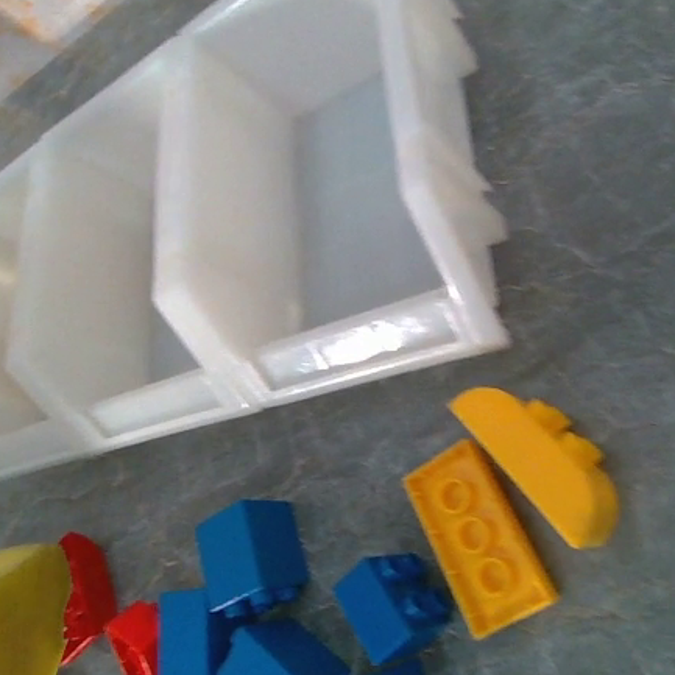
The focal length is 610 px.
the yellow lego @ (491,568) left/right of gripper = Right
finger-to-blue brick @ (398,614) gap = 13.1 cm
remaining stroke from the gripper tips to the yellow lego @ (491,568) = 9.3 cm
